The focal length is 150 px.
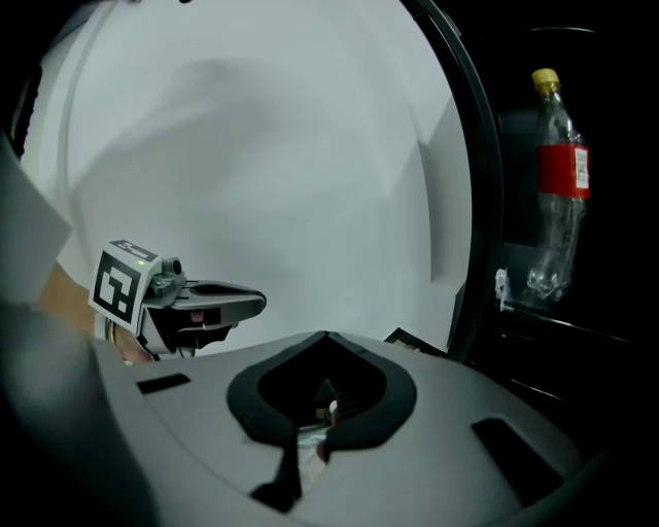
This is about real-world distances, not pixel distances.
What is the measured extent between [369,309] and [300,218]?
41.5 centimetres

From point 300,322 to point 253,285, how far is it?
0.571ft

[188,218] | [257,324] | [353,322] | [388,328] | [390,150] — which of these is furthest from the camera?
[388,328]

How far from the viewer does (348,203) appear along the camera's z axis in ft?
1.465

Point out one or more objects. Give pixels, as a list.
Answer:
- bottle [560,184]

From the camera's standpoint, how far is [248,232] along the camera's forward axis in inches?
12.88

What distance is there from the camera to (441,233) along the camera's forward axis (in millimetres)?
470

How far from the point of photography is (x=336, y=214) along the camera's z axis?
432 mm

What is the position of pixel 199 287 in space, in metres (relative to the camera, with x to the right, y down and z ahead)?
(-0.167, 0.037, 0.163)

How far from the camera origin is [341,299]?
19.31 inches

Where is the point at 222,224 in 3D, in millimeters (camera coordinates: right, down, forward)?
(-233, -74, 296)

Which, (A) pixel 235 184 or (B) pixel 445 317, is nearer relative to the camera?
(A) pixel 235 184

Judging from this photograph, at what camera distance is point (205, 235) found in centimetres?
28.0

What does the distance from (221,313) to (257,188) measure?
0.289m

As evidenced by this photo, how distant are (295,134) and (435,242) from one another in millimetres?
539

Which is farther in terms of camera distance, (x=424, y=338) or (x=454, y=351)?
(x=424, y=338)

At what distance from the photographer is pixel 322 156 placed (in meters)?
0.381

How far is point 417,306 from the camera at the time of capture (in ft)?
1.874
